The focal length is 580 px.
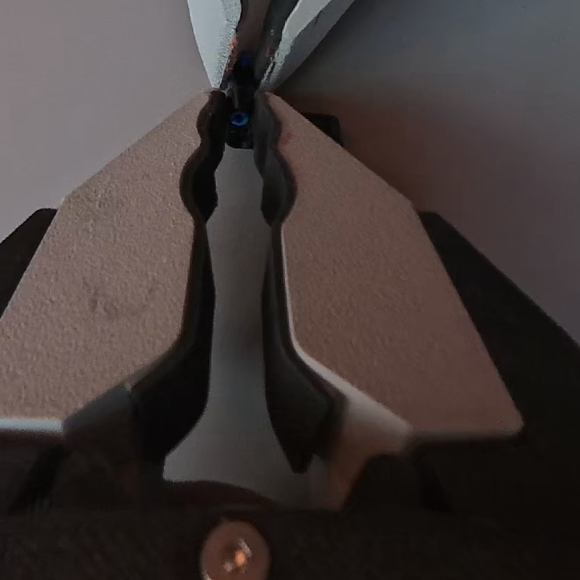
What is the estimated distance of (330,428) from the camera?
2.98 inches

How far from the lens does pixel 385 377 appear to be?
0.245ft

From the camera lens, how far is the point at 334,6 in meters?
0.131

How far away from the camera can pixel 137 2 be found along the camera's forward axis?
15.1 centimetres

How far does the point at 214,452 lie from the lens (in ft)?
0.492

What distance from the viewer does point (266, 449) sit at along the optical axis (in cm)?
15.2
